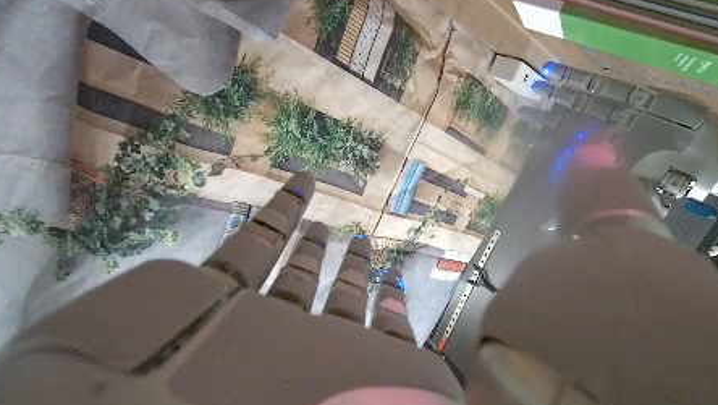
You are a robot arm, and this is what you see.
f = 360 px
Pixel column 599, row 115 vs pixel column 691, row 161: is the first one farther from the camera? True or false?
True

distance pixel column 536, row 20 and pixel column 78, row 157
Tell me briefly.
Taking depth into account, pixel column 536, row 20 and pixel column 78, row 157 are 22.2 in apart.

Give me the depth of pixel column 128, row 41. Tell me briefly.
Along the camera's viewing axis, pixel column 128, row 41 is 19.3 in out.

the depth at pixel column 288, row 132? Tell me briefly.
The camera is separated from pixel column 288, row 132 by 24.4 in.

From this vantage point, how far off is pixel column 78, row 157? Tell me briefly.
The estimated depth of pixel column 78, row 157 from the camera is 19.9 in.

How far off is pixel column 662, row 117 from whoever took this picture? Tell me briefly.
The distance between the lens and pixel column 662, row 117 is 13.7 in.

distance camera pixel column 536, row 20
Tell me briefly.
The distance between the lens and pixel column 536, row 20 is 11.5 in.

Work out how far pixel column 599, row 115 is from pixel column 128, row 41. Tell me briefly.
The straight-line distance between pixel column 599, row 115 and pixel column 128, row 41 is 22.5 in.

